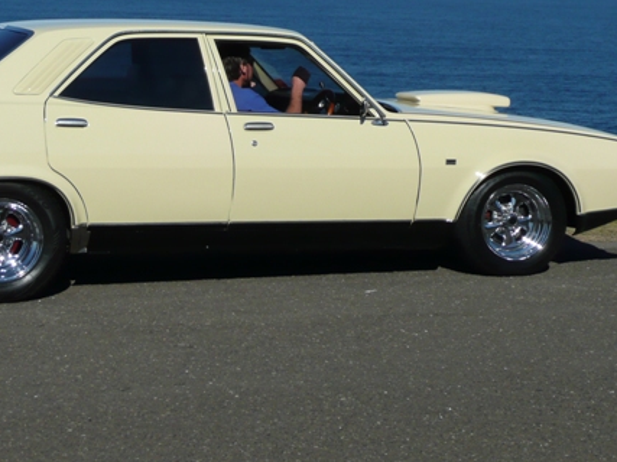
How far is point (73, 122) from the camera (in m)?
8.071
